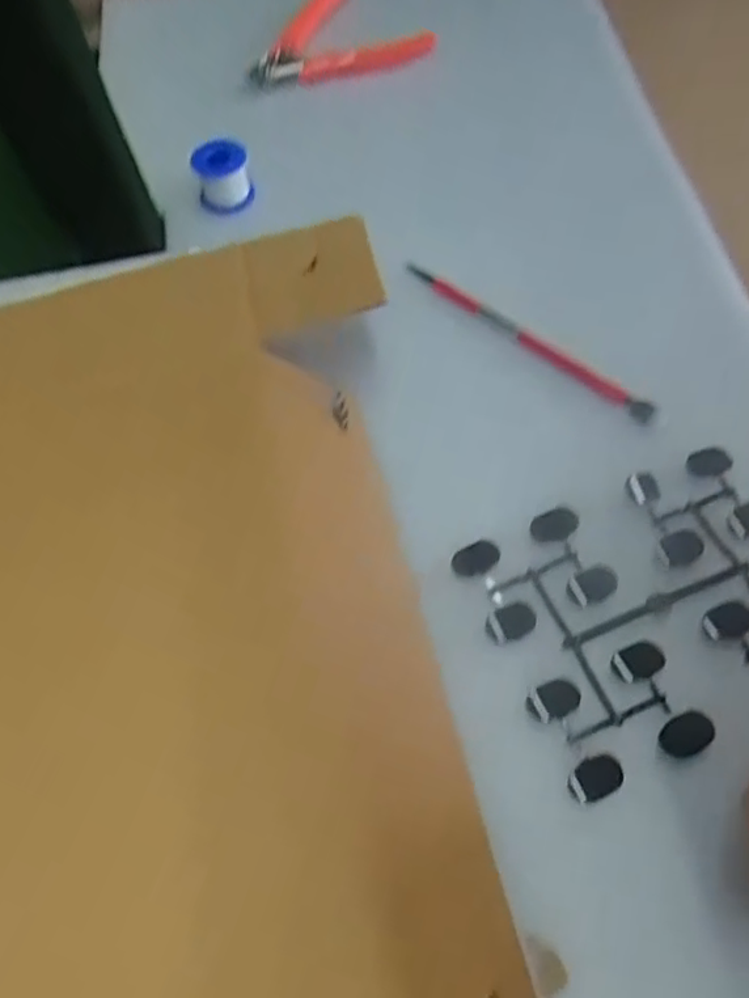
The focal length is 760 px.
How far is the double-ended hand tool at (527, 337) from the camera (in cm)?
34.9
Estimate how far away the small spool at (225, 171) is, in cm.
39.9
